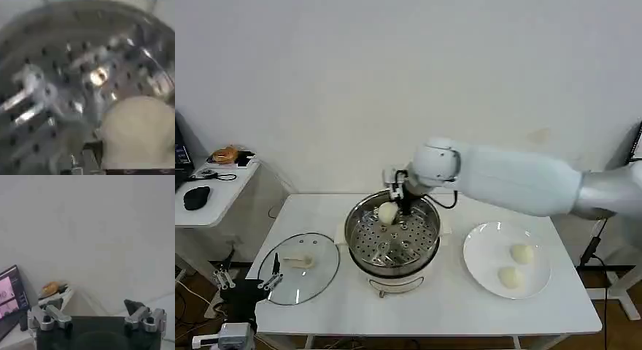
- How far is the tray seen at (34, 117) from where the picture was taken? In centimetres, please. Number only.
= 31.5
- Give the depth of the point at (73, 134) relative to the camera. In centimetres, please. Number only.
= 32.0
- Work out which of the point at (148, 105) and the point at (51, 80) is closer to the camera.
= point at (148, 105)
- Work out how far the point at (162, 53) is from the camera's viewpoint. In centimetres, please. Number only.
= 33.1
